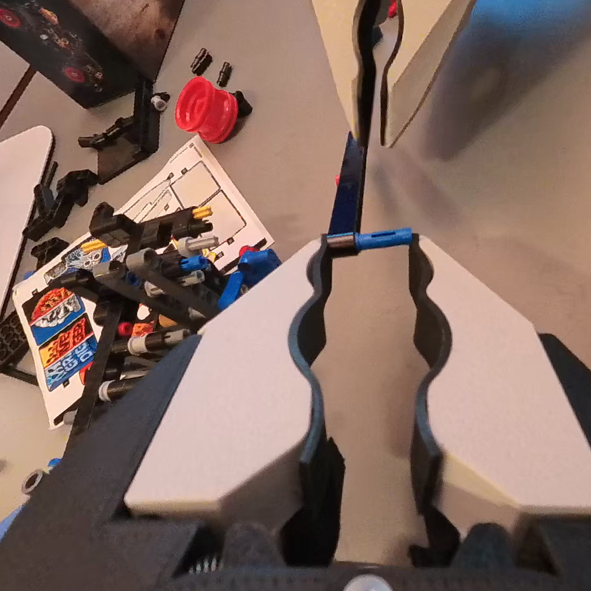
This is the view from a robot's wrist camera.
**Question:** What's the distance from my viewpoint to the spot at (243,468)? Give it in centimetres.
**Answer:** Close to 7.0 centimetres.

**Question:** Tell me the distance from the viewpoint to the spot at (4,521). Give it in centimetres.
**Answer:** The spot at (4,521) sits about 23.7 centimetres away.

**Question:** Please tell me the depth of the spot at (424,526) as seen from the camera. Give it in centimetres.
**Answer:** About 14.6 centimetres from the camera.

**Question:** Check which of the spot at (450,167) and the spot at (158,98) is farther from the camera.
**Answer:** My answer is the spot at (158,98).

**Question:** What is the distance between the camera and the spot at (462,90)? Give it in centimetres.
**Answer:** Maybe 20.2 centimetres.

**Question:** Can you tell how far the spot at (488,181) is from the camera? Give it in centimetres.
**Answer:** 17.8 centimetres from the camera.

